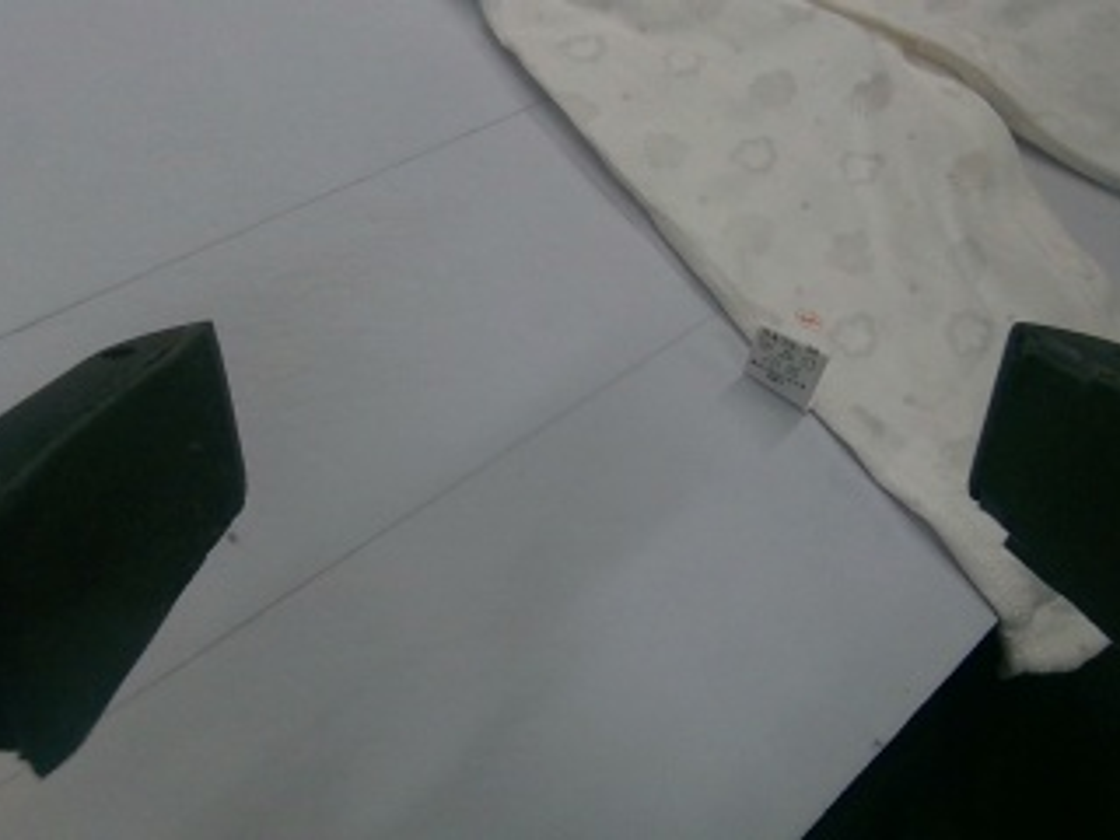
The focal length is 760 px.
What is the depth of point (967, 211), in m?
0.243
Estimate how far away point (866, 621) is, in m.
0.183
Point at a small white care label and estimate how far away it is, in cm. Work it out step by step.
Pixel: (785, 362)
Endpoints: (749, 352), (816, 382)
Span in pixels = √((816 − 749)² + (382 − 352)²) = 73 px
True span ≈ 1.9 cm
Depth = focal length × true span / span in pixels = 760 × 1.9 / 73 = 19.8 cm
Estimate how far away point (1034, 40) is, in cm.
29.5
